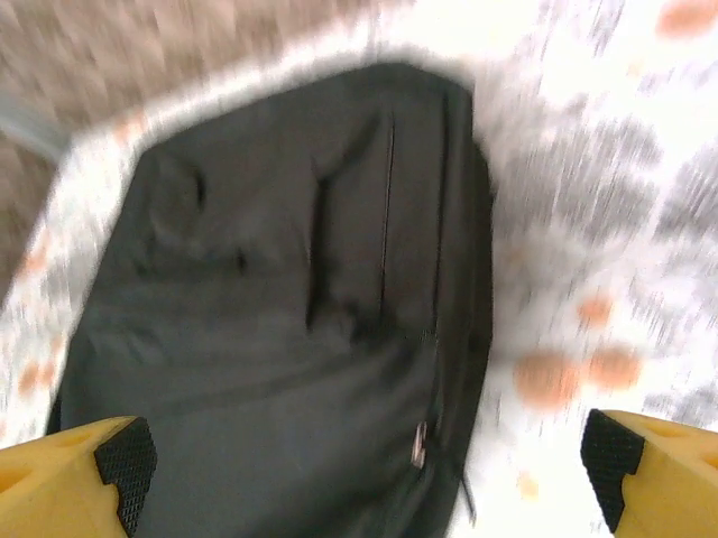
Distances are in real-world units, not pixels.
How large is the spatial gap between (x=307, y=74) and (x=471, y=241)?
1.268ft

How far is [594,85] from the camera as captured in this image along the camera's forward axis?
0.354 meters

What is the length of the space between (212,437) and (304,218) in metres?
0.156

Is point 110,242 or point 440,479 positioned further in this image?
point 110,242

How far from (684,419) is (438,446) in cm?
13.9

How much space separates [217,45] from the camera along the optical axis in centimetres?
62.7

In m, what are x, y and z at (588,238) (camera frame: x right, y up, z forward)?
(0.160, 0.022, 0.308)

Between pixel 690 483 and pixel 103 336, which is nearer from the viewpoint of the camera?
pixel 690 483

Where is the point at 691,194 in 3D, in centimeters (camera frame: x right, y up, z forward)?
(21.9, 4.9, 28.8)

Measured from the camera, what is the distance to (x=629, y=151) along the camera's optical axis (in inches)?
12.56

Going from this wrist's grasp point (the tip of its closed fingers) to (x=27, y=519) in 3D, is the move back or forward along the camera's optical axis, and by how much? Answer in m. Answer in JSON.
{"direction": "back", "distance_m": 0.032}

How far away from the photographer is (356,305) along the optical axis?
10.37 inches

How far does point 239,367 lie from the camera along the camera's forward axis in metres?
0.280

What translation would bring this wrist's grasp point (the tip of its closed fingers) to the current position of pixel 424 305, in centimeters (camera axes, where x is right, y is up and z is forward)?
(3.4, 1.5, 15.5)

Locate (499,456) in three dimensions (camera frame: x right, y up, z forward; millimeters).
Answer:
(88, -120, 278)

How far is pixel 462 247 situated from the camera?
0.258m

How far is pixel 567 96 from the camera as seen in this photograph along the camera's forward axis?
36.2cm

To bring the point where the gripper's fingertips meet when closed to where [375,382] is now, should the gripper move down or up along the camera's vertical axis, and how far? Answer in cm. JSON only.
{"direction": "down", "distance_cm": 2.8}

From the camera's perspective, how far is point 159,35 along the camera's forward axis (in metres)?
0.618

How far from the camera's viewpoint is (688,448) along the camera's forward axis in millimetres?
71

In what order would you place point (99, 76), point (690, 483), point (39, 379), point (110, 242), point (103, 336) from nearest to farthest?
point (690, 483) < point (103, 336) < point (110, 242) < point (39, 379) < point (99, 76)

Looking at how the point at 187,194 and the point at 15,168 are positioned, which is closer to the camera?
the point at 187,194

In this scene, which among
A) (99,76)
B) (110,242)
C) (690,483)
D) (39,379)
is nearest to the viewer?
(690,483)

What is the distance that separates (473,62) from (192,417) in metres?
0.398

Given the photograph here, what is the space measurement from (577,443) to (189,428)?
0.806 ft

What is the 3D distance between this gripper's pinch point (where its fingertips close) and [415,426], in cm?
15.8

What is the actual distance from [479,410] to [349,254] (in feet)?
0.449
